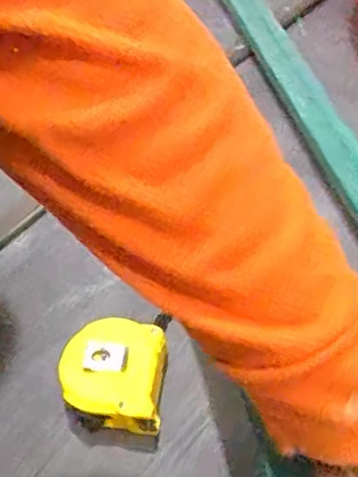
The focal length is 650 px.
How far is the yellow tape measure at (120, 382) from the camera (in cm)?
49.3
